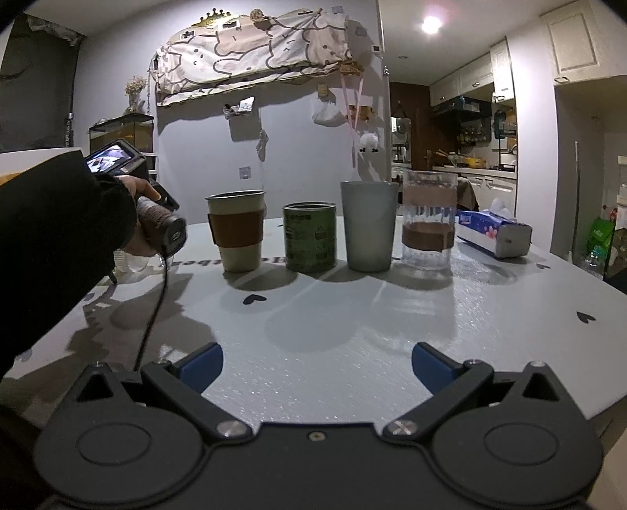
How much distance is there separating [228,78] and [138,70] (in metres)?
0.58

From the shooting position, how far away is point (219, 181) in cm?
128.5

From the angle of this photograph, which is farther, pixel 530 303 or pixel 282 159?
pixel 282 159

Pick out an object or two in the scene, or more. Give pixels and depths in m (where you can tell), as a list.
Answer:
- green can [310,235]: 0.362 m
- grey tumbler [368,225]: 0.351 m
- table [333,333]: 0.239 m
- clear glass [428,220]
- sleeved cup [238,231]: 0.361 m
- tissue box [493,232]: 0.394 m

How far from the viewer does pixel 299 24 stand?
0.99 meters

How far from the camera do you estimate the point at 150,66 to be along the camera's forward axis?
1.03m

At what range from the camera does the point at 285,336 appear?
0.24 meters

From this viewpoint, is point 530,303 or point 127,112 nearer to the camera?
point 530,303

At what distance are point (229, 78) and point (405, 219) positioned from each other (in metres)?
1.19

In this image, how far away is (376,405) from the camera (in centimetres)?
16.0

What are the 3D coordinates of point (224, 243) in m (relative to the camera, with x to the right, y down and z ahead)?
(-0.126, -0.038, 0.369)

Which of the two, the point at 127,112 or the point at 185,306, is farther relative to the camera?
the point at 127,112

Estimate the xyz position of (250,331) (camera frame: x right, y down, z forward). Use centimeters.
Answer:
(-6.1, 5.1, 24.5)

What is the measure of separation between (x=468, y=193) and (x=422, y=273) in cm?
113.3

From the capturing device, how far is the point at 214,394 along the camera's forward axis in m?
0.17

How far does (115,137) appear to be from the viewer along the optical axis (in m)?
1.01

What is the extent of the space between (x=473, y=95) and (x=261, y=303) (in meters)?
2.95

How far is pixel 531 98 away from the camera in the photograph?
4.036 feet
